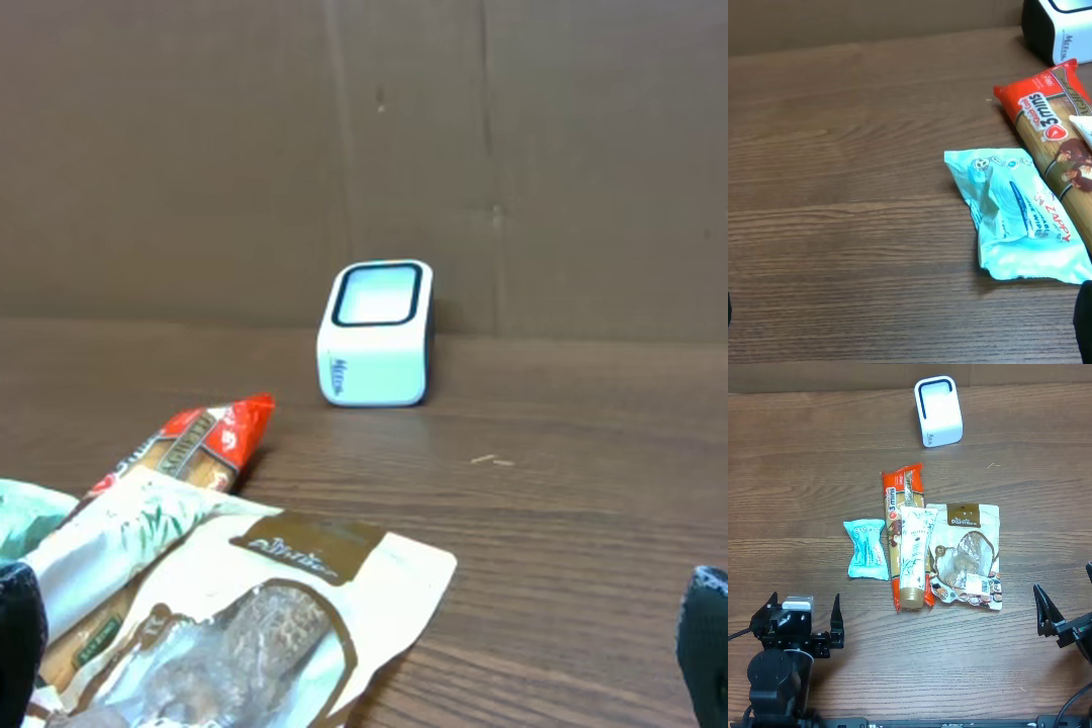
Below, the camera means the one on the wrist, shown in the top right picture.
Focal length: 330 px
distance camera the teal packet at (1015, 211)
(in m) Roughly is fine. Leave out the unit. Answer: 0.25
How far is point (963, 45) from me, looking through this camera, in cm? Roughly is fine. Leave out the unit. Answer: 53
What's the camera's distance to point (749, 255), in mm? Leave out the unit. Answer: 274
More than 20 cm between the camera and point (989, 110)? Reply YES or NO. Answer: YES
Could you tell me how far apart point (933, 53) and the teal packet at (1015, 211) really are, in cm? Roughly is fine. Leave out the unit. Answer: 35
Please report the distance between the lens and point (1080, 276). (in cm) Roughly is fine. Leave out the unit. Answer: 23
